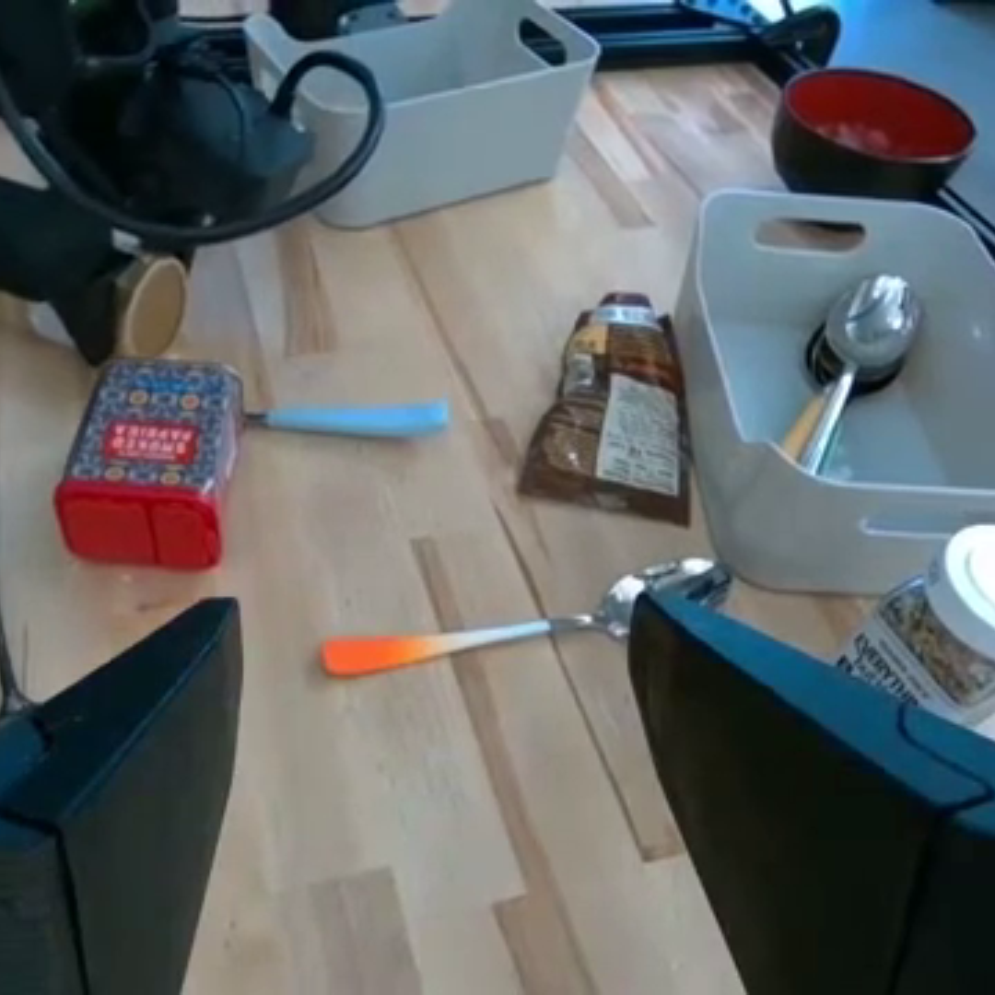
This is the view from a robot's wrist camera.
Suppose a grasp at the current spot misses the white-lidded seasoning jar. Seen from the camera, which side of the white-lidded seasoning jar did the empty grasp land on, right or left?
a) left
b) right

a

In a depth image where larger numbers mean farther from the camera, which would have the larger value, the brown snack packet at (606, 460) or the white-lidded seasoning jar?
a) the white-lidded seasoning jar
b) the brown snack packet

b

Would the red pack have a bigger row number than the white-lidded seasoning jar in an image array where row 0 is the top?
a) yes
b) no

b

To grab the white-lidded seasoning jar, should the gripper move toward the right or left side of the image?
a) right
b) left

a

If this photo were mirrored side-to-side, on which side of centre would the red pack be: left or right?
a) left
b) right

b

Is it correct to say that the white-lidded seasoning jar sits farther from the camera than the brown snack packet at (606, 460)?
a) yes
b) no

b

